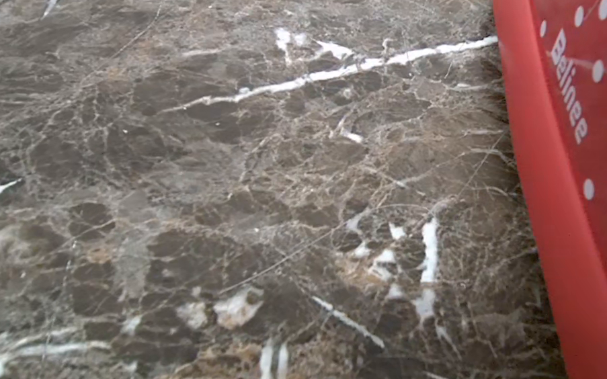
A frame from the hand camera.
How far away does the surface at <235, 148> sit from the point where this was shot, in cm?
20.8 cm

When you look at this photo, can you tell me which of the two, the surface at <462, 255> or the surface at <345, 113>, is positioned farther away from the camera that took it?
the surface at <345, 113>

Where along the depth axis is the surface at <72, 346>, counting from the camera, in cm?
17.2 cm

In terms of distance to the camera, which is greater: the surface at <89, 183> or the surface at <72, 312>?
the surface at <89, 183>

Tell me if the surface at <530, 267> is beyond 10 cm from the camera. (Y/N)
Y

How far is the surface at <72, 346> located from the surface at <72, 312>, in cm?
1.1 cm

